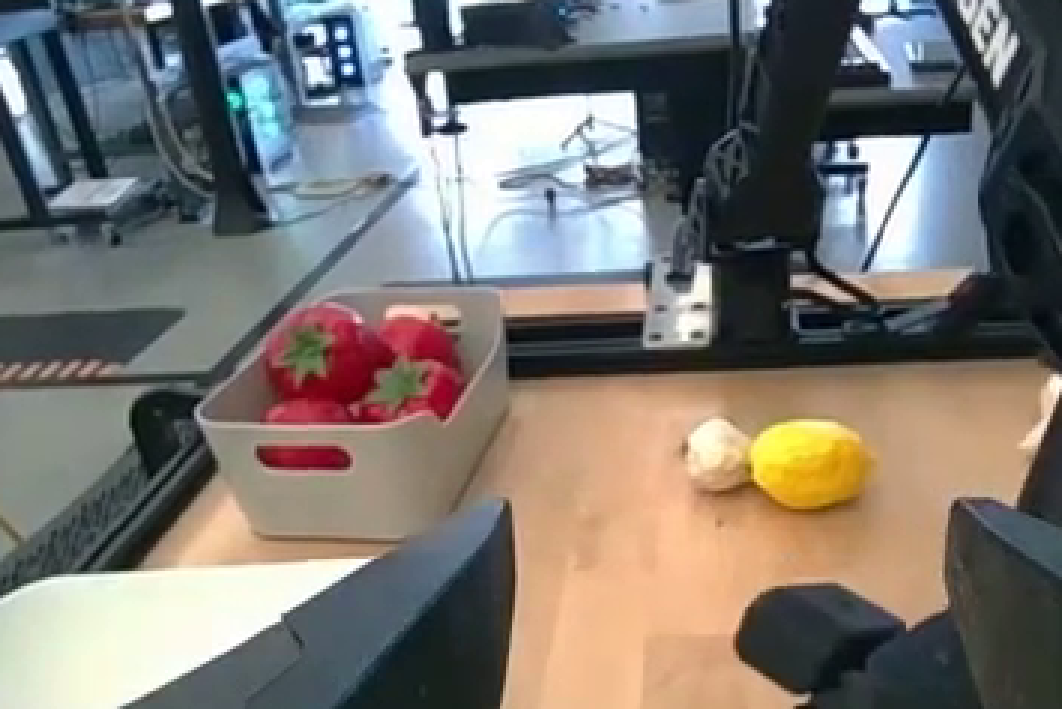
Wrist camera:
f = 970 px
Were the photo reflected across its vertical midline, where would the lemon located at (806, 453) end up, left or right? Left
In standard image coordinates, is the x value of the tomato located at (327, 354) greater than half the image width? No
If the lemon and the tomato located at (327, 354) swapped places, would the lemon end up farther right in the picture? No
